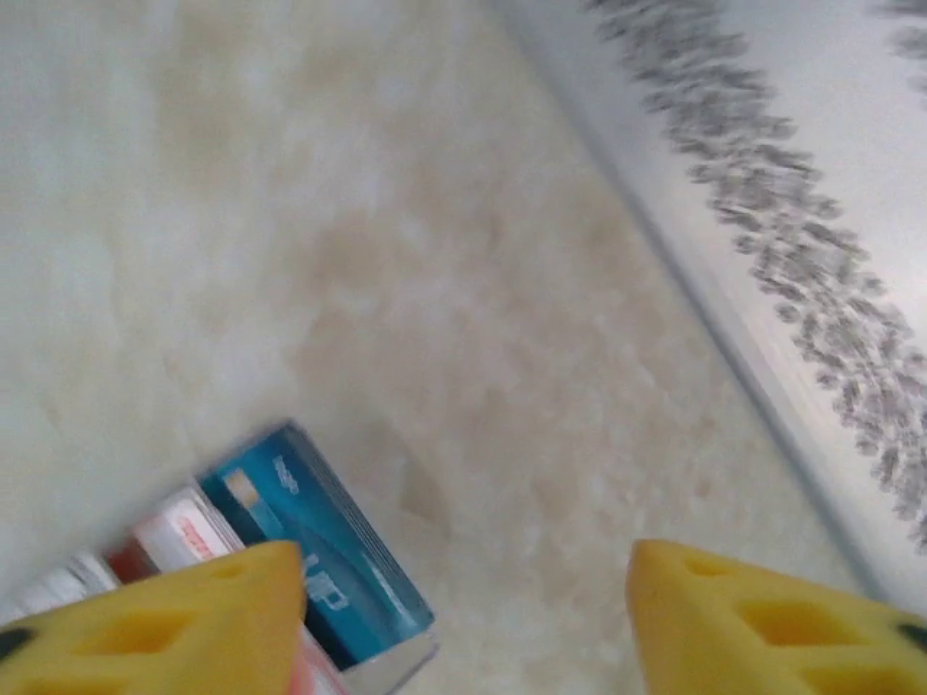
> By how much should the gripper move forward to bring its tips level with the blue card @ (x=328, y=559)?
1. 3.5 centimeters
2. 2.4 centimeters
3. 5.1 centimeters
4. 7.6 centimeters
4
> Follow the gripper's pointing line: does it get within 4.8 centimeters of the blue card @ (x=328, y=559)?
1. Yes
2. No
2
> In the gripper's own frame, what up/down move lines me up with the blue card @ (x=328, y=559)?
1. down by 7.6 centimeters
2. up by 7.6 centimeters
1
